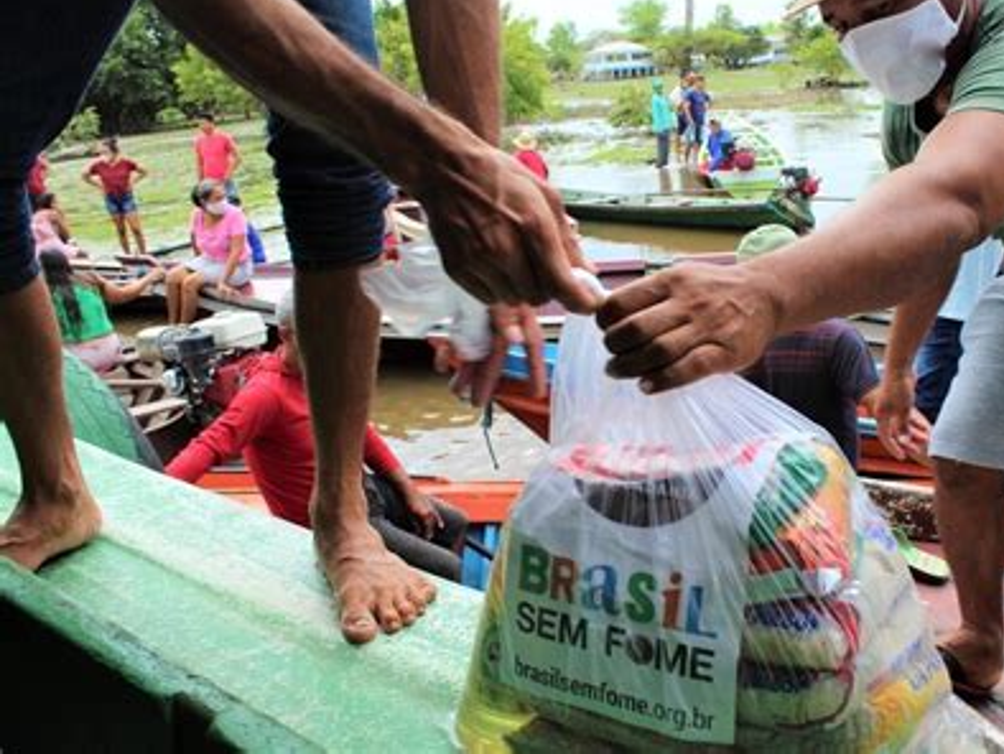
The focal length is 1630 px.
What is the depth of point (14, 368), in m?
3.202
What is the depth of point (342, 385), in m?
3.159
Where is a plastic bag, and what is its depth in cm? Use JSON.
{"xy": [429, 299], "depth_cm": 280.9}
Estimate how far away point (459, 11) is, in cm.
300.1
